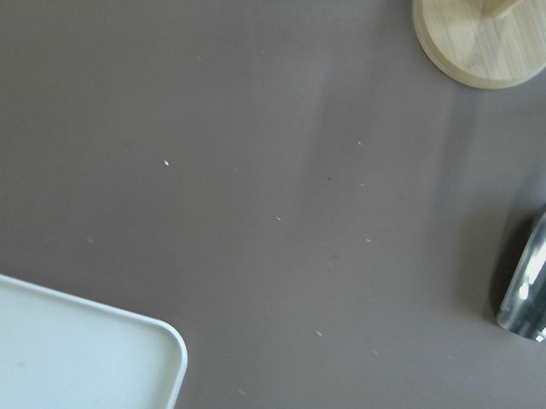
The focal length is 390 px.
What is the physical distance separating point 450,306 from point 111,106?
0.361 m

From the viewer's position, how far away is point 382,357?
361mm

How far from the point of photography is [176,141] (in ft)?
1.178

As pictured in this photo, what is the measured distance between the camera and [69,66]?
1.170 ft

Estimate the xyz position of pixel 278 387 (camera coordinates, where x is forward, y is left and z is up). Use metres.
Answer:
(0.355, -0.004, -0.166)

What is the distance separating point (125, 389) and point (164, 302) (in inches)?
3.23

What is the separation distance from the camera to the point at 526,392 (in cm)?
36.7

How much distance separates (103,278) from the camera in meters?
0.350

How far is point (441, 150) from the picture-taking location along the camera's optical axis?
1.223 feet

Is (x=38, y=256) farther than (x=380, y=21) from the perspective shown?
No

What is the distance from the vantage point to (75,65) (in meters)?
0.357

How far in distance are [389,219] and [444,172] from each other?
0.228 feet

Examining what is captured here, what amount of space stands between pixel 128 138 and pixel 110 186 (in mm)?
46

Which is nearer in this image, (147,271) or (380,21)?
(147,271)

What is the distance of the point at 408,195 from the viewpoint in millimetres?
369

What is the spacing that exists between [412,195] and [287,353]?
0.185m

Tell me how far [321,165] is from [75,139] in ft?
0.733

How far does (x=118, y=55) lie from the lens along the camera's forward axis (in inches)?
14.16

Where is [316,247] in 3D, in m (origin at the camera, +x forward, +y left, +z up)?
(0.362, -0.039, -0.041)

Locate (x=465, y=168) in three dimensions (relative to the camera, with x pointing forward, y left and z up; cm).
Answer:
(37.3, -18.1, 3.3)
